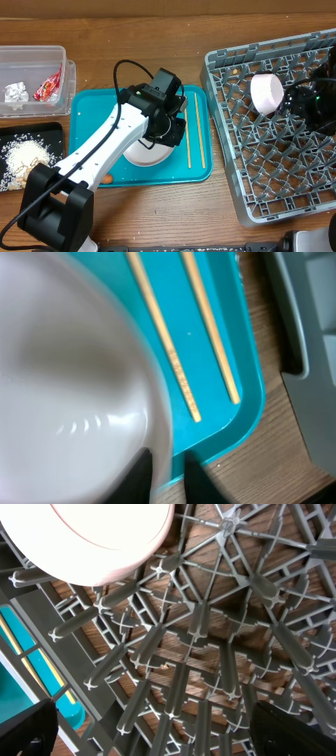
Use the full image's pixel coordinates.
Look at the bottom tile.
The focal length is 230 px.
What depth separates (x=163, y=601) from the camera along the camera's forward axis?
0.739 ft

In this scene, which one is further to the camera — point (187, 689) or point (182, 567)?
point (187, 689)

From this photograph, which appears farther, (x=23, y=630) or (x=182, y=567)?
(x=23, y=630)

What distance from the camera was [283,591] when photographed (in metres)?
0.214

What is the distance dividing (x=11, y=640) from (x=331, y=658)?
0.375 m

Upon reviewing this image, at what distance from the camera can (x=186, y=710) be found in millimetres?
292

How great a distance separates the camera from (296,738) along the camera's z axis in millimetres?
68

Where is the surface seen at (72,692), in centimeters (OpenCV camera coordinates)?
(-10.3, 6.7, 23.7)

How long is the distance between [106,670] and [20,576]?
4.23 inches

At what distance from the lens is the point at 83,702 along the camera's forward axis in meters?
0.241

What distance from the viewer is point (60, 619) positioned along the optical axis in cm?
25.6

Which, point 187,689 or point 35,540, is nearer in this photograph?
point 35,540

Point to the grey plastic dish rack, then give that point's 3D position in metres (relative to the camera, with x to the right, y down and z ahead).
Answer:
[225, 651], at (0.056, 0.022, 0.227)

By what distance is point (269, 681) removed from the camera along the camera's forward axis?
0.838ft

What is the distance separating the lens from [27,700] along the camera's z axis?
1.121 ft

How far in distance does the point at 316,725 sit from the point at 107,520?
0.286 metres

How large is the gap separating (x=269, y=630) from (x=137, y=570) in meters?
0.145

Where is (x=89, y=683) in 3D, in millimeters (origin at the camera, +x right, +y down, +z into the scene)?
(-67, 46, 190)
